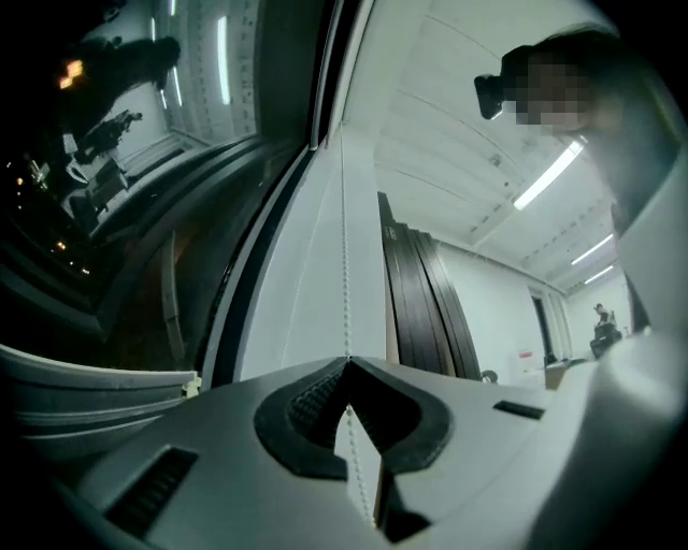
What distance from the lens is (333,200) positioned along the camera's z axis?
44.5cm

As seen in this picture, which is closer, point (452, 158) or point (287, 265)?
point (287, 265)

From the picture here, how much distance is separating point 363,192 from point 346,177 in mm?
95

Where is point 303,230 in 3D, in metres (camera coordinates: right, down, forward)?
(-0.099, -0.107, 0.365)

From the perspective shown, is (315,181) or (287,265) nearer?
(287,265)

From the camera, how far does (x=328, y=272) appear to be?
1.083 ft

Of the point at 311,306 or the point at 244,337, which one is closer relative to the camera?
the point at 244,337

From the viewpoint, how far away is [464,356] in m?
0.498

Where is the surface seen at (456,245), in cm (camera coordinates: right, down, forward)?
(163.5, -45.0, 210.8)

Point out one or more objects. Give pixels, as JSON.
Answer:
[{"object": "chain", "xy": [346, 279]}]

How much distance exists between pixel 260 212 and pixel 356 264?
0.228 metres

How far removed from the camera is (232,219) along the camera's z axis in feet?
0.712

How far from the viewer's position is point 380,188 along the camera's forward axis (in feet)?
5.351

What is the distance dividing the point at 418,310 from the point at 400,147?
1497 millimetres

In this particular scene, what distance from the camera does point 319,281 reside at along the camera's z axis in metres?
0.315

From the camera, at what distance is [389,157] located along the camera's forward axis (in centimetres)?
131.6

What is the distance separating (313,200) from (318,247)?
0.168 metres

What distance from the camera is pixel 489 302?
6.339ft
